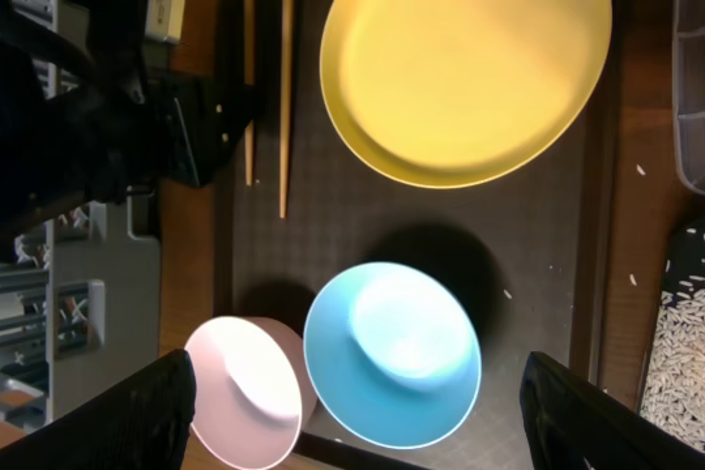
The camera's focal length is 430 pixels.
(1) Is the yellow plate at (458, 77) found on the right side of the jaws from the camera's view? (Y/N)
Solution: Y
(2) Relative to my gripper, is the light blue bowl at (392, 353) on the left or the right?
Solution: right
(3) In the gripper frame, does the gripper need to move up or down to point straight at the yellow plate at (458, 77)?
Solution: up
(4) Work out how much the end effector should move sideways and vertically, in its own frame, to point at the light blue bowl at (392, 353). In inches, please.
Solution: right: 1.1, down: 5.6
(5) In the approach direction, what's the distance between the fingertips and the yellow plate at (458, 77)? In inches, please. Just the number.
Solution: 9.2
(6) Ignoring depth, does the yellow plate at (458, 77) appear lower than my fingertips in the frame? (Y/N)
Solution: N
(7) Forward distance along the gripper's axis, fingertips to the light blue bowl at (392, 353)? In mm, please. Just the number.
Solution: 179
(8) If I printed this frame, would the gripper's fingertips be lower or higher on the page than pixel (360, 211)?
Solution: lower
